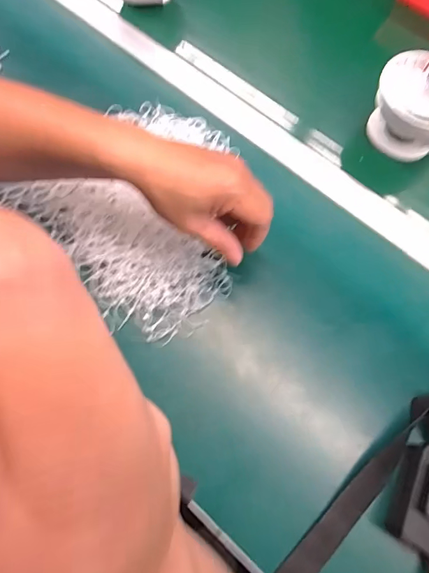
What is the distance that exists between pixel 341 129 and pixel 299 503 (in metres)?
0.784

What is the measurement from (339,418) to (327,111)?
71.2 cm

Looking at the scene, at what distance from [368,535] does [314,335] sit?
0.620ft

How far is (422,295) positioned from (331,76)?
606mm

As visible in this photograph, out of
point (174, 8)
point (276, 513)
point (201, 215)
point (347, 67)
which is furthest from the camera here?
point (347, 67)

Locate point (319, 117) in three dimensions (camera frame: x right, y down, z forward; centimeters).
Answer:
(25.4, -41.0, 84.4)

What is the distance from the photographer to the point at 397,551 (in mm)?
326

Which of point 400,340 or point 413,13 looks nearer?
point 400,340

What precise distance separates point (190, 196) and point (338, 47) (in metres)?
0.674

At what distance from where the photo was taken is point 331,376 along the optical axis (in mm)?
419

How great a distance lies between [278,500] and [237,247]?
25.9 centimetres

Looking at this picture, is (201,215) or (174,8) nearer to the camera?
(201,215)

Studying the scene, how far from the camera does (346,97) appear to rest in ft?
2.570

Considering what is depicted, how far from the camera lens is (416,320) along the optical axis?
39.5 centimetres

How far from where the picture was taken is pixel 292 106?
854mm

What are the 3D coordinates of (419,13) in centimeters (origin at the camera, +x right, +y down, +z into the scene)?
(35.9, -47.9, 58.9)

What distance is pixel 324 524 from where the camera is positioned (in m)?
0.319

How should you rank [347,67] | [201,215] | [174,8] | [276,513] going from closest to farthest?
1. [201,215]
2. [276,513]
3. [174,8]
4. [347,67]

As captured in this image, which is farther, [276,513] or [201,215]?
[276,513]

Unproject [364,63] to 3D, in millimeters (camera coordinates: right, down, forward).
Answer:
(312, -463, 711)

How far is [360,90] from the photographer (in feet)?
2.484

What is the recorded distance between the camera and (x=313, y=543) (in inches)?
12.54

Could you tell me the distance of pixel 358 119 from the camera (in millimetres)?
806
